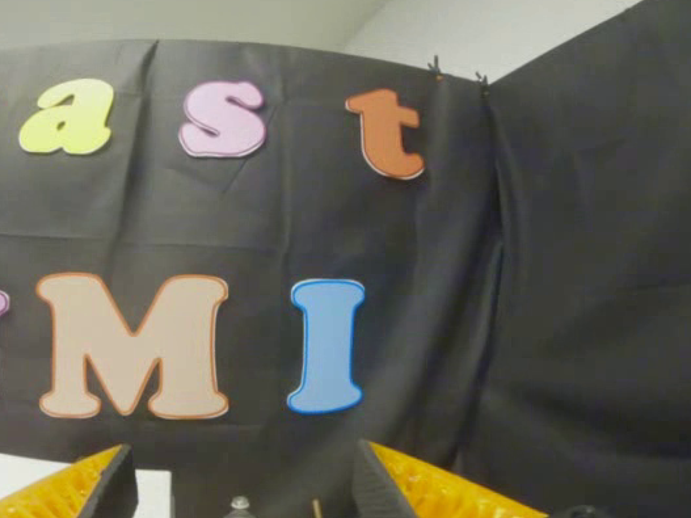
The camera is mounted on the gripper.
[request] Between the surface at <144, 323> and the surface at <453, 361>, how much farther out is the latter, in cm?
[reply] 23.4
[request] Find the depth of the surface at <236, 264>. Give it in cm.
[reply] 76.8
[request] Work out which of the surface at <142, 437> and the surface at <303, 104> is closer to the camera.
[reply] surface at <142, 437>
[request] Measured from the camera, is the surface at <378, 169> farther than the surface at <164, 16>?
[reply] Nope.
[request] how far the surface at <378, 169> from the surface at <144, 323>
Give it in cm.
[reply] 61.7
[request] Distance of the surface at <142, 437> relative to the surface at <303, 104>, in cm?
[reply] 86.3
